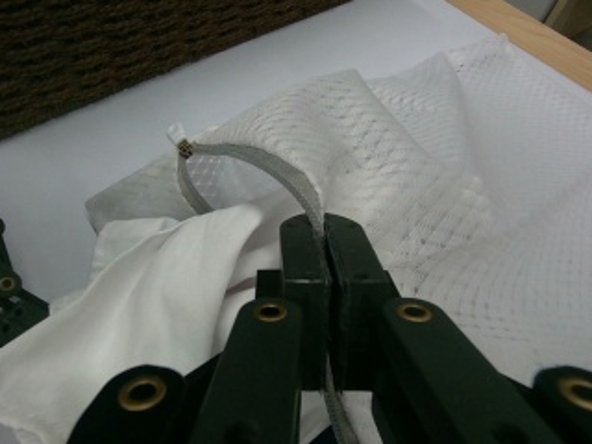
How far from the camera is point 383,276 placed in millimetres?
78

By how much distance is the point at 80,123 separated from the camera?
0.878 feet

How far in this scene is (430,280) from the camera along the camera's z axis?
8.22 inches

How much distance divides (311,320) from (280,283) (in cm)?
1.2

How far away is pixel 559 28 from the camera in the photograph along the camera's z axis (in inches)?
51.19

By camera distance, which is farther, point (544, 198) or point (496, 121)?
point (496, 121)

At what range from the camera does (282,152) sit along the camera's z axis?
0.13 m

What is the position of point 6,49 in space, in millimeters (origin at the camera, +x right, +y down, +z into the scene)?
(-164, -98, 220)

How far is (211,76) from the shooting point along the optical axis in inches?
11.84

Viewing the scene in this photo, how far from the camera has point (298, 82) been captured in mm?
303

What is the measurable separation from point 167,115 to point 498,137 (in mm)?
230

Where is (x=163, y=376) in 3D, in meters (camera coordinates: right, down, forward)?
(-0.019, 0.022, 0.057)

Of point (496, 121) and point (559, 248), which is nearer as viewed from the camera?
point (559, 248)

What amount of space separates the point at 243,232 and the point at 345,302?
5.8cm

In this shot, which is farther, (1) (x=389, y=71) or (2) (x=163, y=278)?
(1) (x=389, y=71)

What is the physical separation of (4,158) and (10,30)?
0.08 metres

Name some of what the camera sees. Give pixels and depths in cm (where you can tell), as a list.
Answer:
- garment (160,296): 11.9 cm
- mesh (539,230)

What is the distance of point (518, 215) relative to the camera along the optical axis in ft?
0.81
